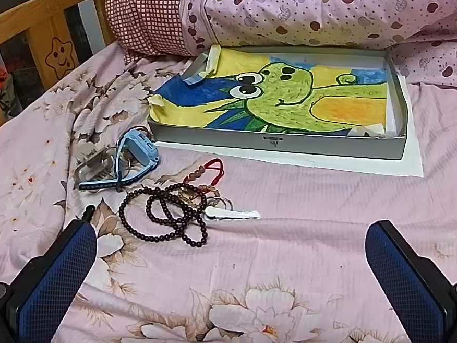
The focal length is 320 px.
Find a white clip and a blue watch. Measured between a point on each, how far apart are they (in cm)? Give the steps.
White clip: pixel (232, 214), depth: about 32.1 cm
Blue watch: pixel (133, 154), depth: about 41.9 cm
Gap in the image plane: about 14.4 cm
Depth gap = 41.9 - 32.1 = 9.8 cm
Straight-line distance = sqrt(gap in the image plane^2 + depth gap^2) = sqrt(14.4^2 + 9.8^2) = 17.4 cm
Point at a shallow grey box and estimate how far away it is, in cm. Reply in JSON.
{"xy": [279, 141], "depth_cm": 38.3}
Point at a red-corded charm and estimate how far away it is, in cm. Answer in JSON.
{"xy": [208, 172], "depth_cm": 38.4}
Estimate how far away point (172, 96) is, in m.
0.502
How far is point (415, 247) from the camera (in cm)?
24.0
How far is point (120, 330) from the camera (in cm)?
22.2
